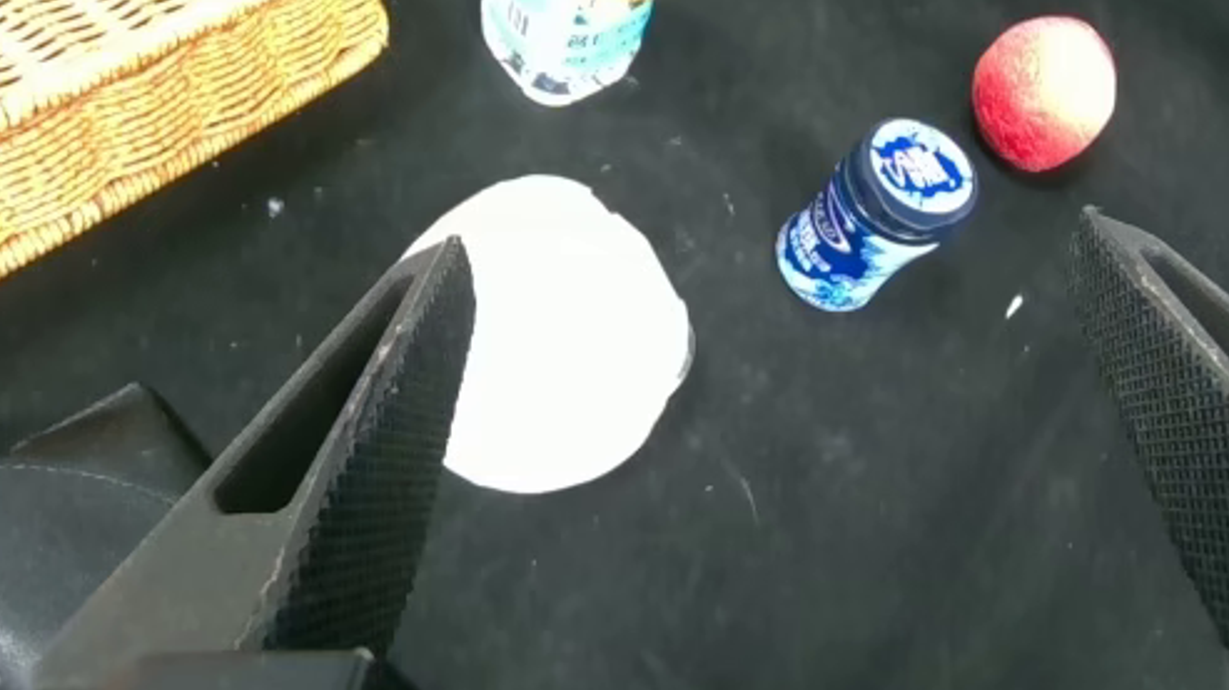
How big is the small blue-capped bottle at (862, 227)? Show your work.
Real span ~ 8.7 cm
Edges: (797, 293), (951, 140)
Apparent span = sqrt((951 - 797)**2 + (293 - 140)**2) = 217 px
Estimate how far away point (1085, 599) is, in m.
0.323
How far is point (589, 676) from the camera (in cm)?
25.1
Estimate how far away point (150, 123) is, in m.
0.249
